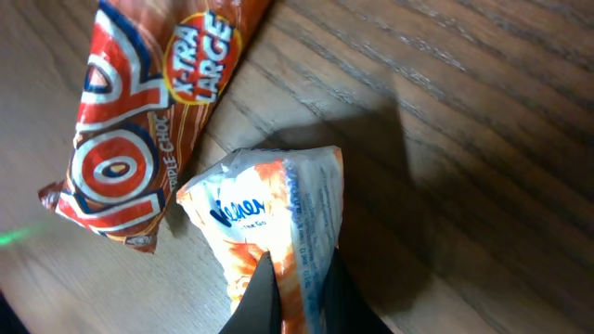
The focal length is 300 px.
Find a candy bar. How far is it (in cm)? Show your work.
Pixel: (139, 121)
Edges: (86, 71), (204, 126)
Apparent size = sqrt((204 - 86)^2 + (126 - 71)^2) = 130 px
Real size: about 4.1 cm
Depth = focal length * real size / apparent size = 300 * 4.1 / 130 = 9.5 cm
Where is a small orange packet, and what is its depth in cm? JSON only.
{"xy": [269, 218], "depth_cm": 7.6}
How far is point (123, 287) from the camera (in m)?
0.189
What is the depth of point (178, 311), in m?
0.164
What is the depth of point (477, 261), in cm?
7.9
